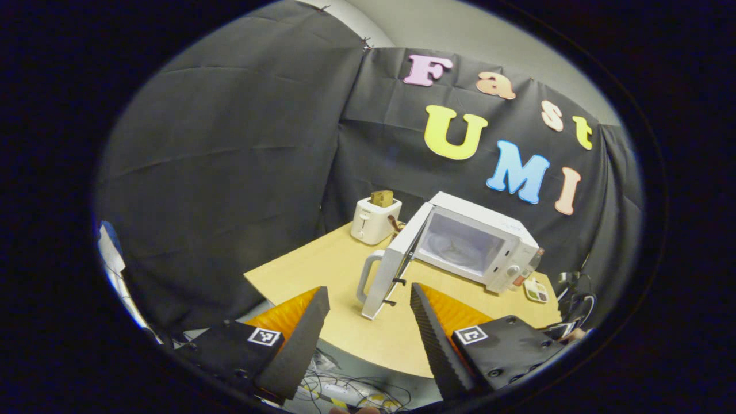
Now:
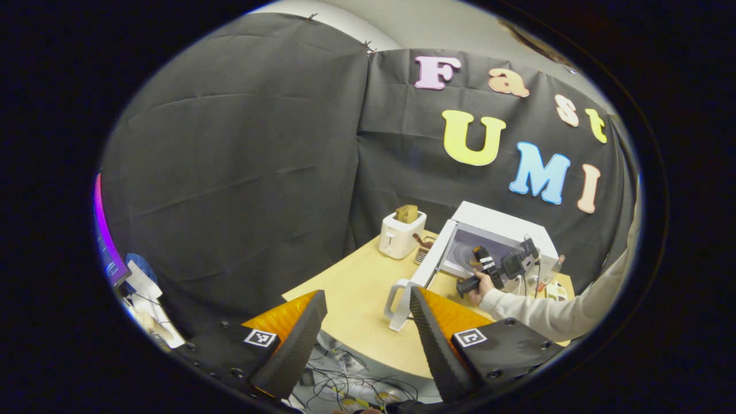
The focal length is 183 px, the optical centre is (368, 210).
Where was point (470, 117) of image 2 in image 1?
[453, 113]
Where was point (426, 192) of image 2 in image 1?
[401, 183]
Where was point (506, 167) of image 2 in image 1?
[484, 163]
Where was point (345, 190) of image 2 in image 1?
[321, 175]
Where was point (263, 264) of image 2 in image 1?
[230, 244]
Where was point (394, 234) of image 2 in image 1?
[368, 217]
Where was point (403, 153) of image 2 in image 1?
[383, 142]
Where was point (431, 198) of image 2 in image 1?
[406, 188]
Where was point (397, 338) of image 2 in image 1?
[372, 327]
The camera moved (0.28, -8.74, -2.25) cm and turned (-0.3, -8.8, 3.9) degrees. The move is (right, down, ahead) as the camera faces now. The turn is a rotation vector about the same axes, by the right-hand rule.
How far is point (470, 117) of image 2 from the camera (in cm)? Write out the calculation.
Same point in image 1: (453, 113)
Lens distortion: too large to triangulate
Estimated depth: about 76.3 cm
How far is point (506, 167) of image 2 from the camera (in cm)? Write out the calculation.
Same point in image 1: (484, 163)
Lens distortion: too large to triangulate
Estimated depth: about 76.4 cm
